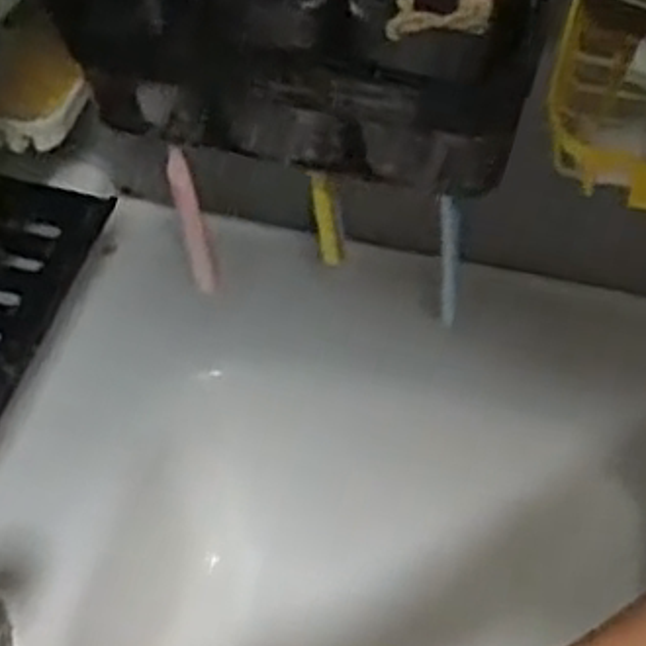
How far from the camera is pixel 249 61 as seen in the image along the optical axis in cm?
52.8

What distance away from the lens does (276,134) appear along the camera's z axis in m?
0.570

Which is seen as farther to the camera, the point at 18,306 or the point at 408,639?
the point at 408,639

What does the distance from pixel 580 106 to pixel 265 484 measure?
340 mm

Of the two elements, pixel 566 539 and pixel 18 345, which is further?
pixel 566 539

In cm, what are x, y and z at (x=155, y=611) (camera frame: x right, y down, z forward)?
(-10.4, 18.1, 75.8)

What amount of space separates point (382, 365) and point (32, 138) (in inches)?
11.08

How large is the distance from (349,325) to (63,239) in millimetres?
217

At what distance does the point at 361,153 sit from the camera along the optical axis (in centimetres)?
56.1

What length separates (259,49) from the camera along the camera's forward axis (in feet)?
1.703

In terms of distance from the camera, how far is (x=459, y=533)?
0.771 m

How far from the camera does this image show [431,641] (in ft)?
2.503

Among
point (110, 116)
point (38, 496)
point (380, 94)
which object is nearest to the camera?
point (380, 94)

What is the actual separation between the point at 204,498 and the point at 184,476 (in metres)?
0.019

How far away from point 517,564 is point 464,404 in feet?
0.357

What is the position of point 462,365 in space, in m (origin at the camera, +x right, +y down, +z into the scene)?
(0.093, 0.028, 0.776)

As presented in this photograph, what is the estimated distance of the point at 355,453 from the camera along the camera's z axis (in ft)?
2.581

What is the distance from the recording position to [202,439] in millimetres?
784

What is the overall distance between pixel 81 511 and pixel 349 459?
17.3 cm

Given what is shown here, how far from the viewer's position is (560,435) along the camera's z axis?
0.749 m

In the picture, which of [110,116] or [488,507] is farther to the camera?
[488,507]

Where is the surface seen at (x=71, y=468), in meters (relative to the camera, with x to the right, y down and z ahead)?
(-0.157, 0.091, 0.758)

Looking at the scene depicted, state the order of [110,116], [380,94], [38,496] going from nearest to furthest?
[380,94], [110,116], [38,496]
